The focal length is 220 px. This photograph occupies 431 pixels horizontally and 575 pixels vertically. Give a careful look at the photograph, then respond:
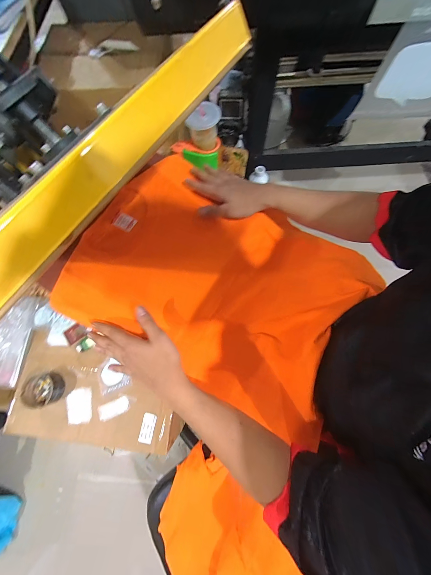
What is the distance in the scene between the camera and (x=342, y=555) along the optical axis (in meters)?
0.201

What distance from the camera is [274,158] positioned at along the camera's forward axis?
108.0cm

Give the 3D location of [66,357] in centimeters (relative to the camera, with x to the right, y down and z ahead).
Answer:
(-41.1, 19.4, 61.3)

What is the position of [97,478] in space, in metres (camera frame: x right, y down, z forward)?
(-0.524, 0.848, 0.987)

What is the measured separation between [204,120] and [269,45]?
20.07 inches

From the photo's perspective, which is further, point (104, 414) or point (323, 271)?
point (104, 414)

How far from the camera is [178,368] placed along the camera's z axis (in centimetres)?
33.4

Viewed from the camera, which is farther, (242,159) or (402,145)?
(402,145)

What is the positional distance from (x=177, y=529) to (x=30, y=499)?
2.688 feet

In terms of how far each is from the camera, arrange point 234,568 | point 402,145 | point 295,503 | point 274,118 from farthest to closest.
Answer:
point 274,118, point 402,145, point 234,568, point 295,503

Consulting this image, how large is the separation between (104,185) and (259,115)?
1504mm

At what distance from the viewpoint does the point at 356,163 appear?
44.87 inches

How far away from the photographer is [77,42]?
0.693 m

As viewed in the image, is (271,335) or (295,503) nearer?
(295,503)

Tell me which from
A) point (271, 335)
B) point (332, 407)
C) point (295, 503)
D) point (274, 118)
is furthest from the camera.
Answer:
point (274, 118)

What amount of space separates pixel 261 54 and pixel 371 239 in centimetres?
86.5

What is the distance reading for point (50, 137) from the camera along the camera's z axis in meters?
0.286

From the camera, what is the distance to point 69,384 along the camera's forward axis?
23.42 inches

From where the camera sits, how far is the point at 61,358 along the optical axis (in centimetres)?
61.0

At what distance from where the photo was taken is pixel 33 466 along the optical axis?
3.190 feet

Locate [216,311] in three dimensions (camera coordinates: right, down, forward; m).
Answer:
(0.002, 0.049, 0.445)

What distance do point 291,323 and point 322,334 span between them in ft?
0.224

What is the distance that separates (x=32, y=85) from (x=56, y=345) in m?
0.590
